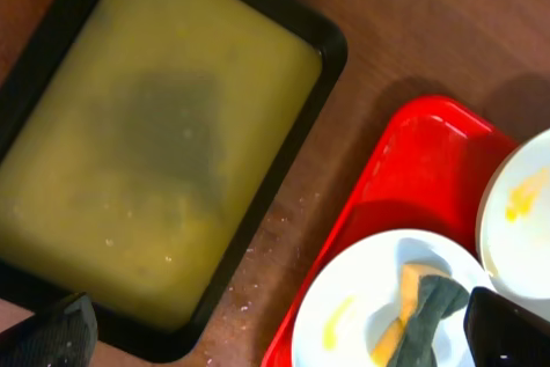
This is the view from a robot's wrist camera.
The red tray seen at (440, 152) lies roughly 0.284 m from the fingertips.
The approach depth from the fingertips to the white plate seen at (358, 276) is about 0.179 m.
Laterally, the white plate seen at (358, 276) lies away from the gripper tips by 0.063 m right.
